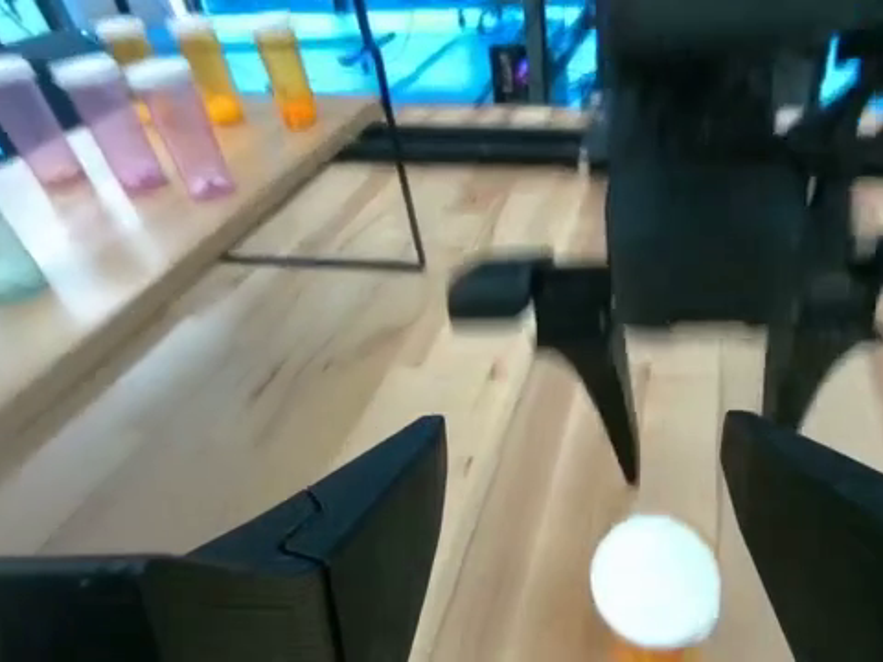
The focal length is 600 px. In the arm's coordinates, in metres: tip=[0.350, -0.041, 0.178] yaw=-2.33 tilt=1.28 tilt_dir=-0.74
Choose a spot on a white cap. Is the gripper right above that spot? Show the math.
White cap: pixel (655, 567)
Spot straight below the gripper: below the image
Gap right in the image ~ 0.031 m
Gap up in the image ~ 0.047 m
Image right, in the arm's axes = (cos(yaw), sin(yaw)) = (cos(-2.33), sin(-2.33)) = (-0.688, -0.725)
Image up, in the arm's axes = (-sin(yaw), cos(yaw)) = (0.725, -0.688)
Move = gap right * image right + gap up * image up = 0.031 * (-0.688, -0.725) + 0.047 * (0.725, -0.688) = (0.013, -0.055) m
Target = tip + move = (0.350, -0.041) + (0.013, -0.055) = (0.363, -0.096) m
Length of the move = sqrt(0.013**2 + (-0.055)**2) = 0.057 m
Lined up (within 0.02 m)? 0.057 >= 0.02, so no
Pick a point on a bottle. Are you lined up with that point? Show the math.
Bottle: pixel (0, 74)
Spot straight below the gripper: below the image
Gap right in the image ~ -0.272 m
Gap up in the image ~ 0.234 m
Image right, in the arm's axes = (cos(yaw), sin(yaw)) = (cos(-2.33), sin(-2.33)) = (-0.688, -0.725)
Image up, in the arm's axes = (-sin(yaw), cos(yaw)) = (0.725, -0.688)
Move = gap right * image right + gap up * image up = -0.272 * (-0.688, -0.725) + 0.234 * (0.725, -0.688) = (0.357, 0.036) m
Target = tip + move = (0.350, -0.041) + (0.357, 0.036) = (0.707, -0.005) m
Length of the move = sqrt(0.357**2 + 0.036**2) = 0.359 m
Lined up (within 0.02 m)? 0.359 >= 0.02, so no
